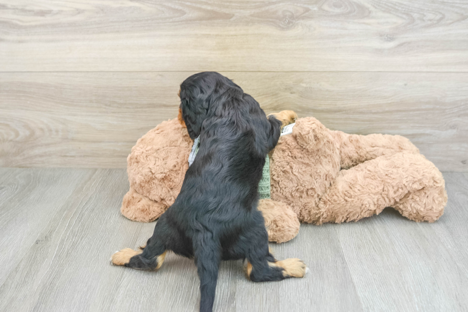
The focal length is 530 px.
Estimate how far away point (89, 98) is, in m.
0.89
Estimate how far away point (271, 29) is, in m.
0.82
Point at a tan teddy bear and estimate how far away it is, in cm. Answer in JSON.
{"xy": [300, 177], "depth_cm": 75.3}
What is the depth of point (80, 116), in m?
0.90
